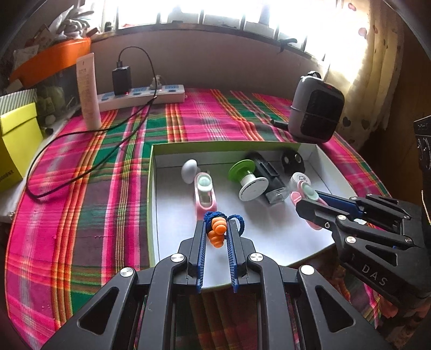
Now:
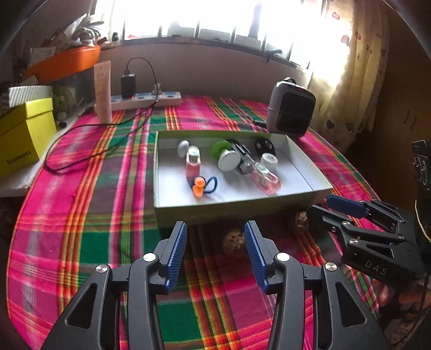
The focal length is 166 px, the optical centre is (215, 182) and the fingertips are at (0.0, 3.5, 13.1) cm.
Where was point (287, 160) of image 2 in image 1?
[316, 176]
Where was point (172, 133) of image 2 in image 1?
[174, 147]
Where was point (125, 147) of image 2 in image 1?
[113, 163]
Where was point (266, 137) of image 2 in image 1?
[294, 148]
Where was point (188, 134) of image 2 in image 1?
[195, 147]
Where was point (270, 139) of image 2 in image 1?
[299, 151]
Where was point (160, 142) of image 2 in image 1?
[157, 160]
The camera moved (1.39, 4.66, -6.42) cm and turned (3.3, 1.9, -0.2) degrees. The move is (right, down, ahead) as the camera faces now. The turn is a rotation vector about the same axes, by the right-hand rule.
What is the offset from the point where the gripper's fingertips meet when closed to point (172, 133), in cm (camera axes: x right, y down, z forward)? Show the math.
Same point in image 1: (174, 147)
Lens distortion: too large to triangulate
Depth by eye ≈ 24.2 cm
Right of the camera ≈ -6.6 cm
Down from the camera ≈ -7.5 cm
From the fingertips = (right, down, depth) − fingertips = (-6.6, -7.5, 24.2) − (0.0, 3.5, 13.1) = (-6.6, -11.0, 11.1) cm
If I closed now, would that point be between the fingertips? no
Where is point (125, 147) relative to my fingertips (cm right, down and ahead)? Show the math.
Same point in image 1: (113, 163)
Lens distortion: too large to triangulate
Depth by eye ≈ 25.0 cm
Right of the camera ≈ -15.5 cm
Down from the camera ≈ -6.1 cm
From the fingertips = (right, down, depth) − fingertips = (-15.5, -6.1, 25.0) − (0.0, 3.5, 13.1) = (-15.5, -9.6, 11.9) cm
If I closed now, would that point be between the fingertips? no
